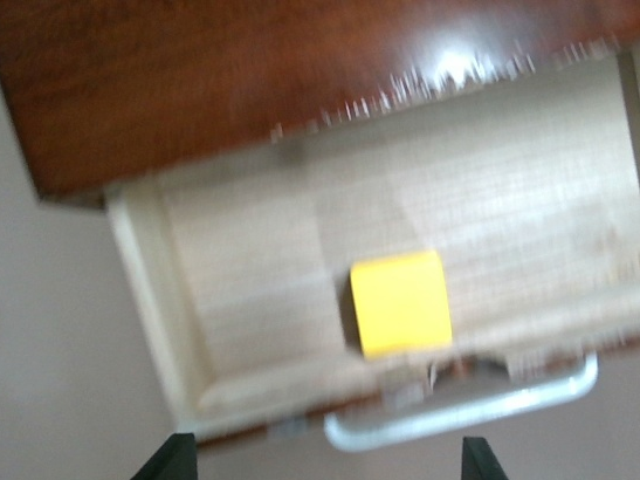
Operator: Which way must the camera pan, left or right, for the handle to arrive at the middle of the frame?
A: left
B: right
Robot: B: right
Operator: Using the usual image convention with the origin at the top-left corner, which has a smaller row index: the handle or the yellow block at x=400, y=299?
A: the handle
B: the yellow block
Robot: B: the yellow block
